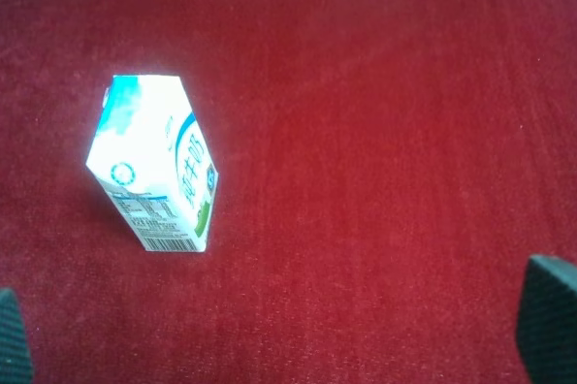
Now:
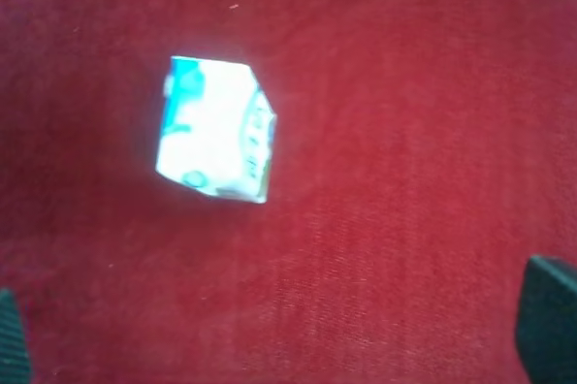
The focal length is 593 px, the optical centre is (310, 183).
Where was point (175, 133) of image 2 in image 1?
[106, 132]
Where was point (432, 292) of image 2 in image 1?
[383, 324]
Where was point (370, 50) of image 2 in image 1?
[306, 116]
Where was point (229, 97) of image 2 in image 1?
[160, 105]
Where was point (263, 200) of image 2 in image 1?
[203, 246]
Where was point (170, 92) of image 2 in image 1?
[104, 103]
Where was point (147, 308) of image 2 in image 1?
[75, 368]
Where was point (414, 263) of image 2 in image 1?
[361, 296]
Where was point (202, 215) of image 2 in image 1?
[141, 268]
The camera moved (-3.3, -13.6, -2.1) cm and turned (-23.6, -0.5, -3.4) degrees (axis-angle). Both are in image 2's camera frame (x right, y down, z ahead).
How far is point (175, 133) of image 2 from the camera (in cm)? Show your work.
Match in image 1: (106, 132)
Lens distortion: small
With the camera's turn undone = (106, 132) rotated by (23.6, 0.5, 3.4) degrees = (96, -153)
Parallax in y = -153 - 133 = -286 px
Pixels from centre = -153 - 183 = -336 px
Depth = (focal length * move down - pixels from centre * move ahead) / parallax = (593 * (-13.6) - (-336) * (-2.1)) / (-286) = (-8064.8 - 705.6) / (-286) = -8770.4 / (-286) = 30.7 cm
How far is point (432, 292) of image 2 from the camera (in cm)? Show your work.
Match in image 1: (383, 324)
Lens distortion: small
With the camera's turn undone = (383, 324) rotated by (23.6, 0.5, 3.4) degrees = (386, 80)
Parallax in y = 80 - 292 = -212 px
Pixels from centre = 80 - 183 = -103 px
Depth = (focal length * move down - pixels from centre * move ahead) / parallax = (593 * (-13.6) - (-103) * (-2.1)) / (-212) = (-8064.8 - 216.3) / (-212) = -8281.1 / (-212) = 39.1 cm
